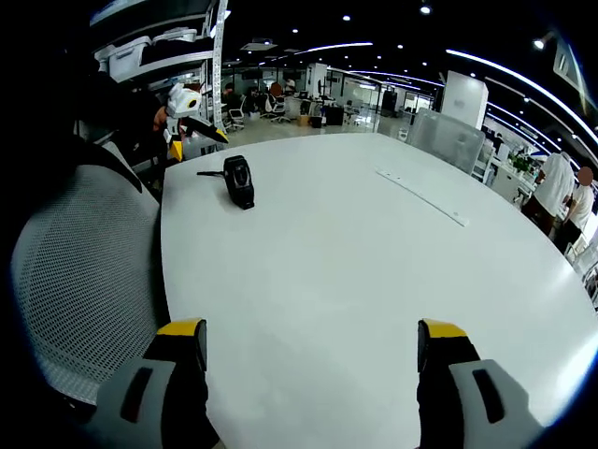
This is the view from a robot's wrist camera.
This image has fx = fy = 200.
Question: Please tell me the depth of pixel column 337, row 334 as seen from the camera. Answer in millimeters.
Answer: 204

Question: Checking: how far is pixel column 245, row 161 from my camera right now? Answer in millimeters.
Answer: 361

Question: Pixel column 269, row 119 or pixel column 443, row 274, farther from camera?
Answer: pixel column 269, row 119

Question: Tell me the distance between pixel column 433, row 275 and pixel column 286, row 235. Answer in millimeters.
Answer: 256

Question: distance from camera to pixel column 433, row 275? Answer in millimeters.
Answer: 273

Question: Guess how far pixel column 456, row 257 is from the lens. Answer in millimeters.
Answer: 305

